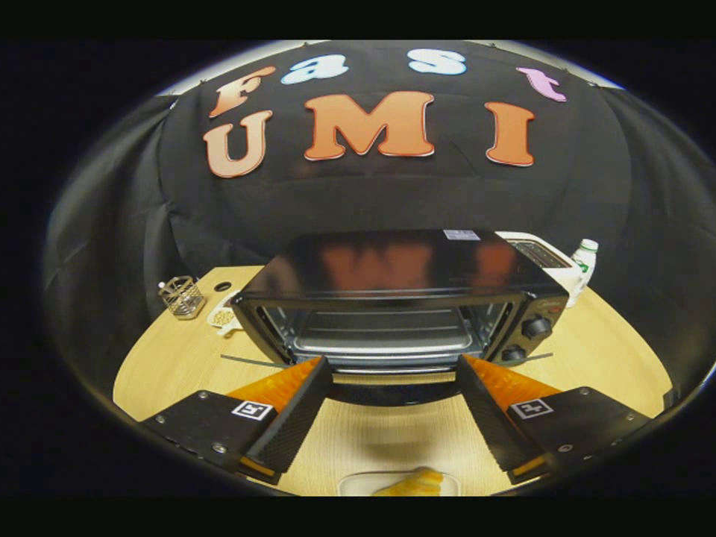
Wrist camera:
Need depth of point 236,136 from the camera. ~71.7 centimetres
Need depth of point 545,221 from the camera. ~69.1 centimetres
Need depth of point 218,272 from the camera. ~87.5 centimetres
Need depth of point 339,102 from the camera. ~61.3 centimetres
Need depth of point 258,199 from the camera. ~85.2 centimetres
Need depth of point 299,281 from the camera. ~27.6 centimetres
